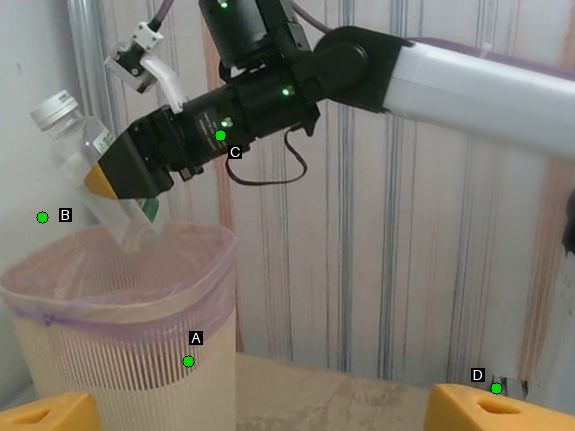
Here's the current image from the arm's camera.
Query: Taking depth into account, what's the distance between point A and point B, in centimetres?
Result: 54.6 cm
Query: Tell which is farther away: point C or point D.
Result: point D
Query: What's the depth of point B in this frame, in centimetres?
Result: 88.2 cm
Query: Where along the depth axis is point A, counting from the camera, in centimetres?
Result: 50.0 cm
